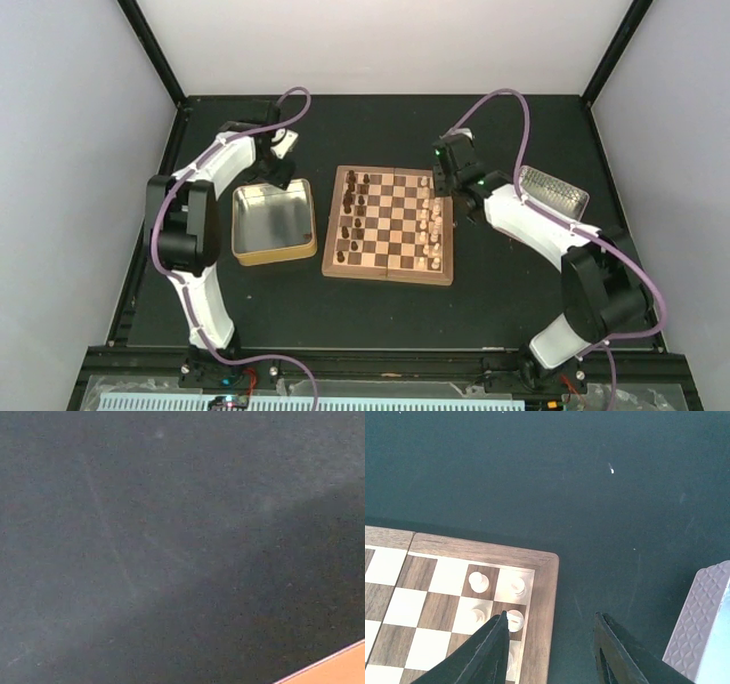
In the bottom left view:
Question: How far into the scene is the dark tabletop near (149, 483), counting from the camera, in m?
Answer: The z-distance from the camera to the dark tabletop near (149, 483) is 0.155 m.

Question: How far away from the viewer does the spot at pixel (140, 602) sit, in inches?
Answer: From the lens, the spot at pixel (140, 602) is about 6.2 in away.

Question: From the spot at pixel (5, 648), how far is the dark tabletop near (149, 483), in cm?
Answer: The Euclidean distance from the spot at pixel (5, 648) to the dark tabletop near (149, 483) measures 8.3 cm.

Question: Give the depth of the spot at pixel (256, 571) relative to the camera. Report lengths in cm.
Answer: Relative to the camera, the spot at pixel (256, 571) sits at a depth of 14.7 cm.

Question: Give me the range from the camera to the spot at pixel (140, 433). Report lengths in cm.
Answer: From the viewpoint of this photo, the spot at pixel (140, 433) is 15.5 cm away.

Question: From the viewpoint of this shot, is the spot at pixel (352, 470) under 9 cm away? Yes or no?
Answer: No.

